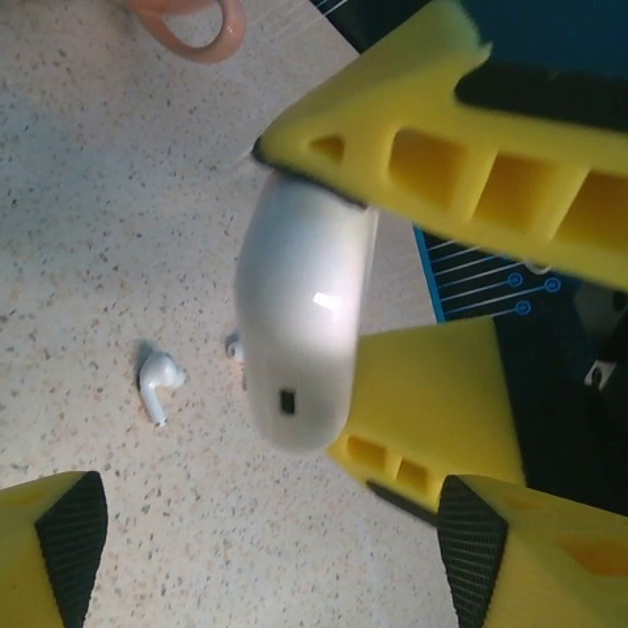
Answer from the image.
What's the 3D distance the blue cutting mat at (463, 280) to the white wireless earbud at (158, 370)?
55.3cm

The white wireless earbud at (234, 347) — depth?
28.4cm

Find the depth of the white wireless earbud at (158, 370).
23.0cm

